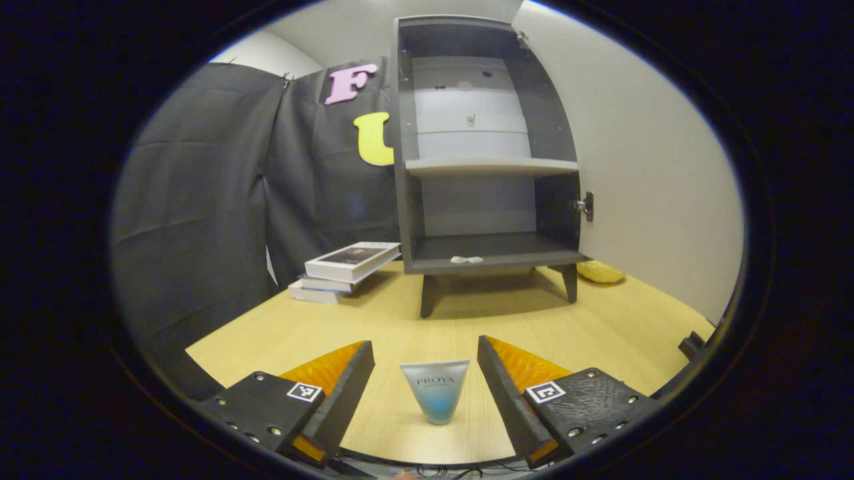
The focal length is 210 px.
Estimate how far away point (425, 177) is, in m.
0.519
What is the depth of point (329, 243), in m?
0.986
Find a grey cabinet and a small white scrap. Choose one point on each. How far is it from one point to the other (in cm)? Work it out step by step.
Grey cabinet: pixel (484, 167), depth ≈ 36.7 cm
Small white scrap: pixel (463, 260), depth ≈ 41.3 cm
Difference in the image plane ≈ 20.4 cm
Depth difference = 41.3 - 36.7 = 4.6 cm
Straight-line distance = sqrt(difference in the image plane^2 + depth difference^2) = sqrt(20.4^2 + 4.6^2) = 20.9 cm
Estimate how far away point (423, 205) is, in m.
0.648
